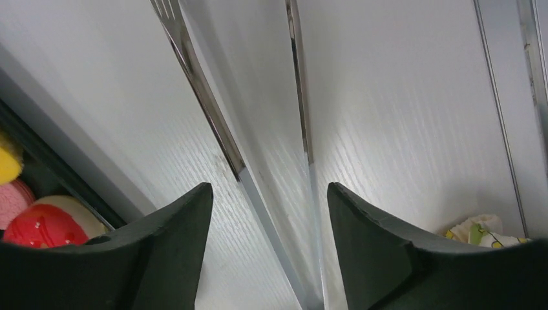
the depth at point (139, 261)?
About 7 centimeters.
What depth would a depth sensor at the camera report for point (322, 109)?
Looks like 17 centimeters.
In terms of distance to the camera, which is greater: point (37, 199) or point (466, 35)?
I'd go with point (37, 199).
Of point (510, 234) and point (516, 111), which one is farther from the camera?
Looks like point (510, 234).
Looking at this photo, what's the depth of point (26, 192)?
Maybe 19 centimeters.
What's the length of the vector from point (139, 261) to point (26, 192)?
The distance is about 18 centimeters.
